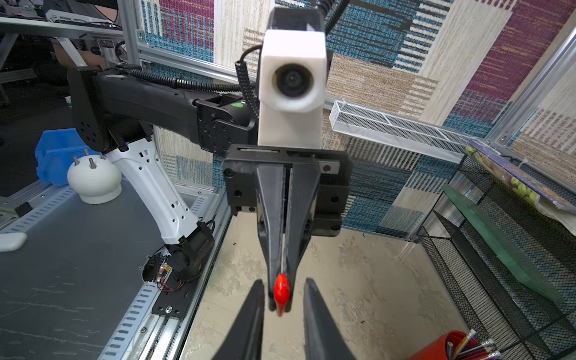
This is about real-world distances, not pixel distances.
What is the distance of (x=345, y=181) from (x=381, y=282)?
0.58 meters

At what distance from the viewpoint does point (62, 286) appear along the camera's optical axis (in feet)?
1.43

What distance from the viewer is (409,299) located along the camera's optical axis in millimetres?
587

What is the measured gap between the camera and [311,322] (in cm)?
7.2

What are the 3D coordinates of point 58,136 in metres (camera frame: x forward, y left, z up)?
(0.641, 0.719, 0.124)

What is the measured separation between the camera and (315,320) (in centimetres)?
6.9

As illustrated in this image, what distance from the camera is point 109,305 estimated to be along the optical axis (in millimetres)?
428

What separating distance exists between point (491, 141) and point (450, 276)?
0.40 m

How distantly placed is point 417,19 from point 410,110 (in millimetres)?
204

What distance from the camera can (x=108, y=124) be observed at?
12.33 inches

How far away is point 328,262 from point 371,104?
45.6cm

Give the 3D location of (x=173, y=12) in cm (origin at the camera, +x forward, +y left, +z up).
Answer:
(49.2, 27.2, 37.7)

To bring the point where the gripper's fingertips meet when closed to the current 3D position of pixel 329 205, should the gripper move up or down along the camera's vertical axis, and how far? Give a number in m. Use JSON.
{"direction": "up", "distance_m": 0.029}

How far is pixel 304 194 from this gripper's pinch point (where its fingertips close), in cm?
5.9

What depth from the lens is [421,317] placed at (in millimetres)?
553

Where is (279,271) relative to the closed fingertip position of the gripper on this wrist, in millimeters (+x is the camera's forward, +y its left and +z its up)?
(19, 3, 2)

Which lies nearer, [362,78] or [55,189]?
[362,78]

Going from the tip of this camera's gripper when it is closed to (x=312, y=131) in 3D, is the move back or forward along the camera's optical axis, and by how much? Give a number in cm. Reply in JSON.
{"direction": "forward", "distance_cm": 5.0}

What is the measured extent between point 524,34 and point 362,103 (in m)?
0.38

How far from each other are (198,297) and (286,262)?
0.47 metres

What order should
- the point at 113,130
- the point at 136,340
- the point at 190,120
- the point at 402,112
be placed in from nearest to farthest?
the point at 190,120, the point at 113,130, the point at 136,340, the point at 402,112

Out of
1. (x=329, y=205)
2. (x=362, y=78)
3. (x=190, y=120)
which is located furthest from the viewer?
(x=362, y=78)

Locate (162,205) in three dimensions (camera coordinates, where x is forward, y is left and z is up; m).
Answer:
(0.395, 0.239, -0.050)

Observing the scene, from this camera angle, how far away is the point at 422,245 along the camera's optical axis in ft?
2.55

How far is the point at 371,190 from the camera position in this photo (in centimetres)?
73.5

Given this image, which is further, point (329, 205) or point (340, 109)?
point (340, 109)

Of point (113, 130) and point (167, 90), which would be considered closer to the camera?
point (167, 90)
